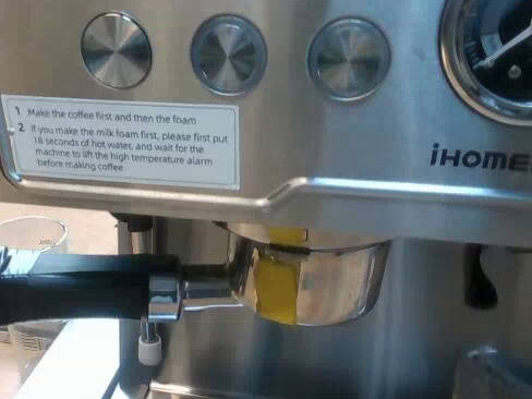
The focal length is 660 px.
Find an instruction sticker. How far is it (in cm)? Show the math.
Pixel: (157, 144)
Edge pixels: (12, 137), (238, 147)
Apparent size = √((238 − 12)² + (147 − 137)²) = 226 px
True size ≈ 6.9 cm
Depth = focal length × true size ÷ apparent size = 660 × 6.9 ÷ 226 = 20.2 cm
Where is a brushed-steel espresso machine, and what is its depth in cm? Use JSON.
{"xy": [322, 149], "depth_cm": 18.2}
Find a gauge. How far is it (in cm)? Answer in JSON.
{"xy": [486, 25], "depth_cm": 15.9}
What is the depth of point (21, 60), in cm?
18.9
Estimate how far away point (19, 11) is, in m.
0.18
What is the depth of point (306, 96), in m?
0.17
